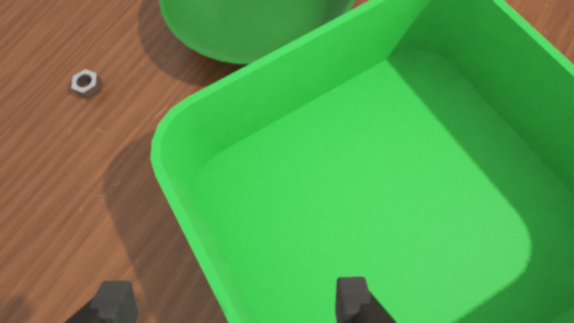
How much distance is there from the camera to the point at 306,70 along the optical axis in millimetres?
275

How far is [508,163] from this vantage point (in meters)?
0.29

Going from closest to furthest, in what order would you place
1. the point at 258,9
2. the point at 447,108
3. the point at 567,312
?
the point at 567,312, the point at 447,108, the point at 258,9

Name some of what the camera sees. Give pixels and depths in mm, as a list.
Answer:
- nut [83,80]: 335 mm
- bin [385,170]: 290 mm

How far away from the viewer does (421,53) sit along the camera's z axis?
12.79 inches

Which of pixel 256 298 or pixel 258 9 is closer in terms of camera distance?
pixel 256 298

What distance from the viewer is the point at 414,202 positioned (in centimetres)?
28.0

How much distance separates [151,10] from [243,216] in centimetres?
20.8

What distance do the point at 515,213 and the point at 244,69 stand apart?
198 mm

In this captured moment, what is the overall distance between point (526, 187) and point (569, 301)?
2.90 inches

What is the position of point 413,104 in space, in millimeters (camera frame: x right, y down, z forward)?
(94, -42, 308)

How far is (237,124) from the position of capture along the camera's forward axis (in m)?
0.28

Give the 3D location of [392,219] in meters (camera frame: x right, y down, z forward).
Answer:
(0.070, 0.039, 0.277)

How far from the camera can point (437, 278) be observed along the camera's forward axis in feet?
0.85

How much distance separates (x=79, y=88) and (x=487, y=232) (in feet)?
1.03

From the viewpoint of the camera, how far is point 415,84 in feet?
1.03

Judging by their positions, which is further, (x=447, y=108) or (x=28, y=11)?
(x=28, y=11)

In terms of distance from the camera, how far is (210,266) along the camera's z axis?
0.20 m
